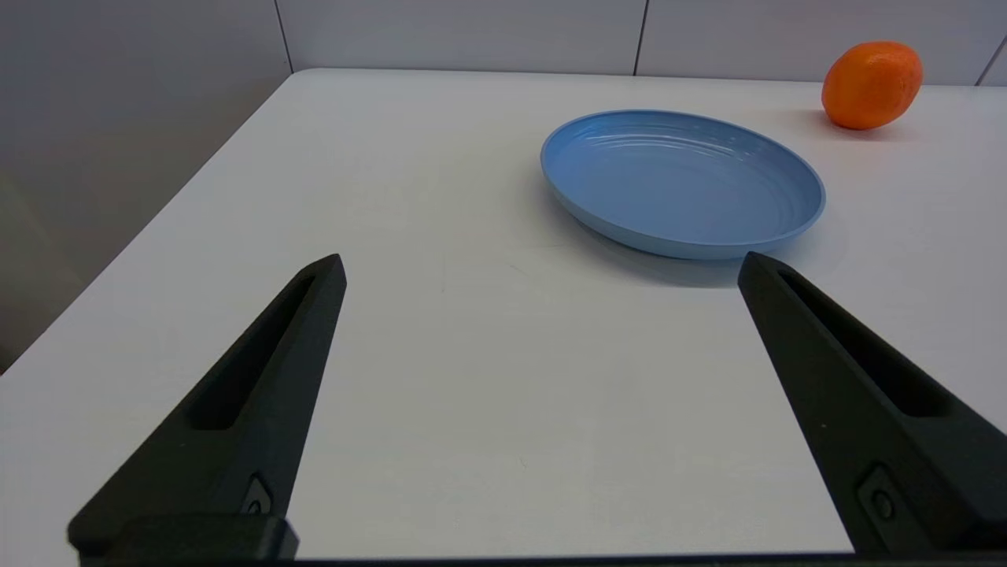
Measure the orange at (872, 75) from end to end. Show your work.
True span ≈ 7.6 cm
Edges: (872, 41), (872, 128)
Apparent span = 128 − 41 = 87 px
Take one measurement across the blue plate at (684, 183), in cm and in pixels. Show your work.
True span ≈ 19.3 cm
Edges: (541, 167), (824, 205)
Apparent span = √((824 − 541)² + (205 − 167)²) = 286 px
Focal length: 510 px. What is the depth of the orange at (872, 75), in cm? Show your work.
Distance = focal length × true span ÷ apparent span = 510 × 7.6 ÷ 87 = 44.6 cm
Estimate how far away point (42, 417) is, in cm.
23.2
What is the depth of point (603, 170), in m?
0.408
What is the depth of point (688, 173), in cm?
40.6
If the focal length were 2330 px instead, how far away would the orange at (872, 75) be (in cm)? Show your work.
Distance = focal length × true span ÷ apparent span = 2330 × 7.6 ÷ 87 = 203.5 cm
